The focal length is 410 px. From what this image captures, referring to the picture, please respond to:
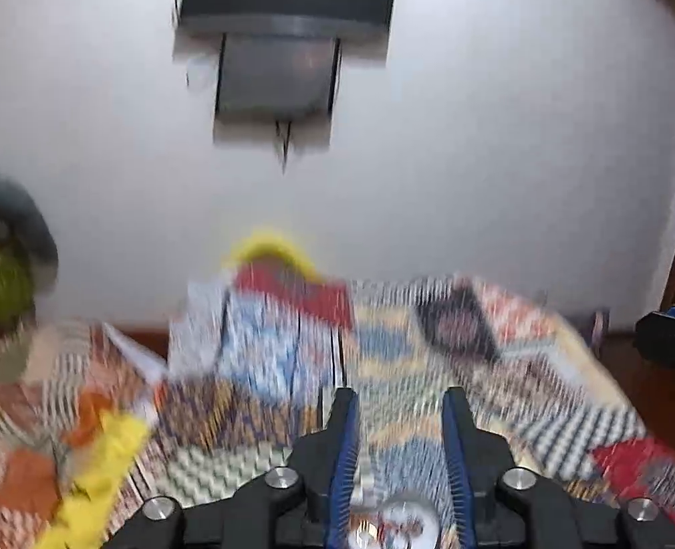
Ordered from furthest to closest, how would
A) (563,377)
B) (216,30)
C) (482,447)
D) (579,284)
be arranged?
(579,284) > (216,30) > (563,377) > (482,447)

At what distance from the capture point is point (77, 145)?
49.80 inches

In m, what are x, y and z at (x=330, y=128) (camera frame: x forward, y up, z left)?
(1.390, 0.512, 0.036)

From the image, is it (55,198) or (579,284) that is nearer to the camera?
(55,198)

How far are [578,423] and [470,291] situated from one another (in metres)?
0.474

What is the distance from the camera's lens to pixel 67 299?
56.89 inches

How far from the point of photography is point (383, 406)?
1.879 feet

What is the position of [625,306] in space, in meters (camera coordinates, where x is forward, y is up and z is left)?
(1.853, -0.161, -1.571)

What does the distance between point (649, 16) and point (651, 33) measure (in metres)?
0.095

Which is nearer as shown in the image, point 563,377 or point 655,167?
point 563,377

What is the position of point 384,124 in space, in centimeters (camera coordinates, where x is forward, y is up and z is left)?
(140.6, 53.9, -15.6)

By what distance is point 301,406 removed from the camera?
0.568 m

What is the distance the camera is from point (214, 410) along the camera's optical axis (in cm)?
50.4

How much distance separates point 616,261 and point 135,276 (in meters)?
2.210

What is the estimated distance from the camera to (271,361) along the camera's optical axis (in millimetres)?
622

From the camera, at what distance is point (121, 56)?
1.189 metres

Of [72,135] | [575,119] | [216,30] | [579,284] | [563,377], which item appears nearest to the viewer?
[563,377]

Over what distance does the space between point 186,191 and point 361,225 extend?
0.662m

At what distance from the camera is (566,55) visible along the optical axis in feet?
4.462

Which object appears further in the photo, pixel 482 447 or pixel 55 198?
pixel 55 198

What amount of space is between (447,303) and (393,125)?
0.804 meters

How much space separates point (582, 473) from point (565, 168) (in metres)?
1.535

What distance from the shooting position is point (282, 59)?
1221 mm
